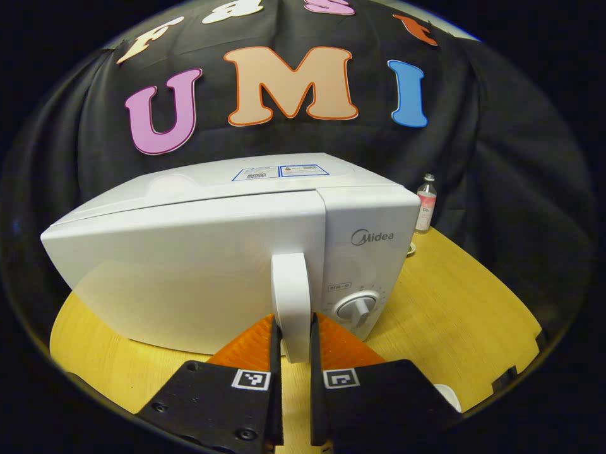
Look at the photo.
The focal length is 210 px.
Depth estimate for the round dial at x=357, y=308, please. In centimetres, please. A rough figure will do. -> 15 centimetres
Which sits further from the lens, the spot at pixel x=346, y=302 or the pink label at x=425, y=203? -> the pink label at x=425, y=203
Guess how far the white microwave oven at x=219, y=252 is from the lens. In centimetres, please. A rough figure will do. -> 11 centimetres
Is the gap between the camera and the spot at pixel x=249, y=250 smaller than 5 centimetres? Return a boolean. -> false
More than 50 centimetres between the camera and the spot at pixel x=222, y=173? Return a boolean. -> false
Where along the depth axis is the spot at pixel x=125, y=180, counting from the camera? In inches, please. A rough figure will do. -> 18 inches
